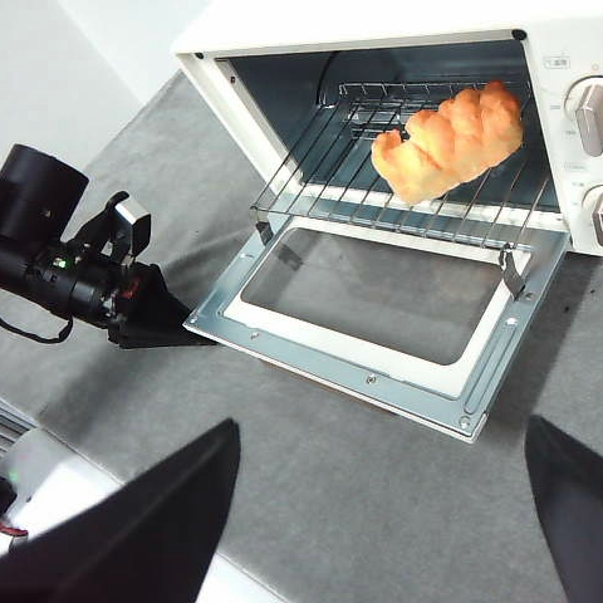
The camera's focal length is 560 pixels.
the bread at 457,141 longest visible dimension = 102mm
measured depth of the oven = 473mm
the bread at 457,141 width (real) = 53mm
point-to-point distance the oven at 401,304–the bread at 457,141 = 148mm
